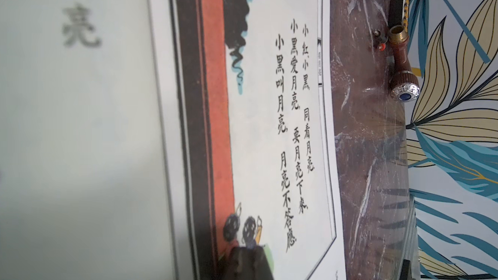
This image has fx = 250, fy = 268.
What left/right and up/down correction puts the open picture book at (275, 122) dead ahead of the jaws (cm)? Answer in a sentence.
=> Move the gripper 1.5 cm to the right and 2.8 cm up.
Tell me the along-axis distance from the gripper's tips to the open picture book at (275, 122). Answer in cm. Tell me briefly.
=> Close to 4.6 cm.
